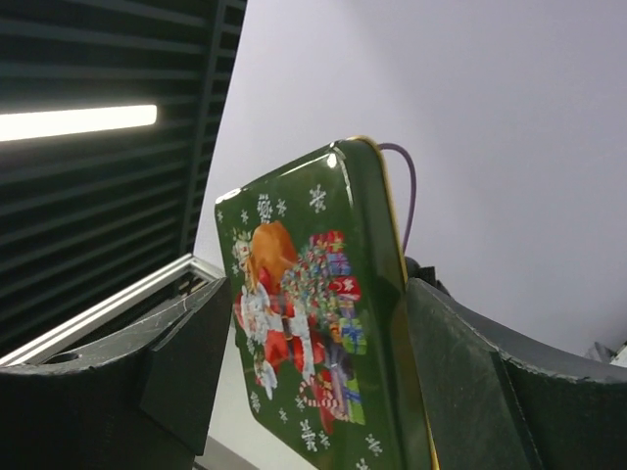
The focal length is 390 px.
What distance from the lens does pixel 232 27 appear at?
9.986 ft

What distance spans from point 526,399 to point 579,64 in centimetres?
70.8

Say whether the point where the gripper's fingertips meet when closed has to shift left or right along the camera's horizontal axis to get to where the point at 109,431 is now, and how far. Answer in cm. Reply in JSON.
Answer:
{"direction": "left", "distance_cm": 3.5}

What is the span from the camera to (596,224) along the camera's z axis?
0.663 m

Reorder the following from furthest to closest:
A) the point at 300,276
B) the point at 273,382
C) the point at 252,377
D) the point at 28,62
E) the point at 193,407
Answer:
the point at 28,62 > the point at 252,377 > the point at 273,382 > the point at 300,276 > the point at 193,407

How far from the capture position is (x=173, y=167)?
10.148 feet

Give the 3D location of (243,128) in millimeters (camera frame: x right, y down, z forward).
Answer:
(-175, -253, 866)

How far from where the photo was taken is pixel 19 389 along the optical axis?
1.83 inches

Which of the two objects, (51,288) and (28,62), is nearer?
(28,62)

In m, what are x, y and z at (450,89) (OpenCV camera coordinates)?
(0.227, -0.267, 0.674)

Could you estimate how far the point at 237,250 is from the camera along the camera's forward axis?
0.844 ft

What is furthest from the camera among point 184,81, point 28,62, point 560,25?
point 184,81

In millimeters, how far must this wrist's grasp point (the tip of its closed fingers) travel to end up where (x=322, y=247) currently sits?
31

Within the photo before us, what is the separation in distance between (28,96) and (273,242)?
2619 millimetres

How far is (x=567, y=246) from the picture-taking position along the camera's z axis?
69.3 centimetres

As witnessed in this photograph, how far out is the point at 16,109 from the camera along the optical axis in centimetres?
209.5

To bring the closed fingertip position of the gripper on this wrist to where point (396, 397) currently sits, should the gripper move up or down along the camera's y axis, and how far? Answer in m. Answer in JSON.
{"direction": "down", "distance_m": 0.045}

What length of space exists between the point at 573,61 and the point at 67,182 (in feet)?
8.878

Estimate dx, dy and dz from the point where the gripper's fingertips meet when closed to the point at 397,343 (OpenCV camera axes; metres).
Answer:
(0.033, 0.024, 0.009)

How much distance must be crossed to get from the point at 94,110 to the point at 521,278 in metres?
2.650

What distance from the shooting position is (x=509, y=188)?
696mm

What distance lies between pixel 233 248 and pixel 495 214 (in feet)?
1.978

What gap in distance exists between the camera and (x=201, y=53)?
2909 mm

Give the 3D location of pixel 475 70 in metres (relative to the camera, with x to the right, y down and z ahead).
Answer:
(0.262, -0.289, 0.648)

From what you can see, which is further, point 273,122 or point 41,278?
point 41,278

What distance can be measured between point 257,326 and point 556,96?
2.069 feet

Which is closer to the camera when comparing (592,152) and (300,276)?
(300,276)
